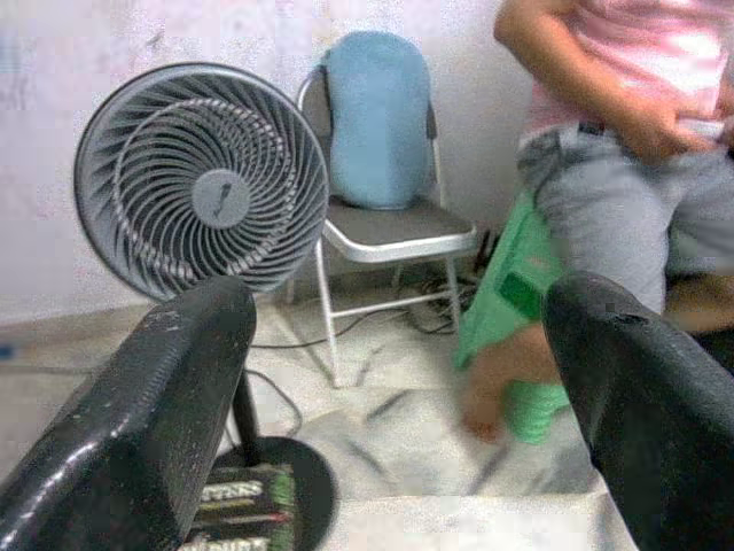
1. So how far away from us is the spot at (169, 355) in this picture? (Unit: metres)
About 0.065 m
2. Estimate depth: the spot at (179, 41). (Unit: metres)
About 1.060 m
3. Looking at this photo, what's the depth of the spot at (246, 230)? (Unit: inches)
About 22.0 in
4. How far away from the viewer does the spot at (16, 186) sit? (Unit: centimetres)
About 105.5 cm
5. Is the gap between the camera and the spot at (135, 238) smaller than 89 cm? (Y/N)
Y
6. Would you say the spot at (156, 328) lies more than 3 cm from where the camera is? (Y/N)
Y
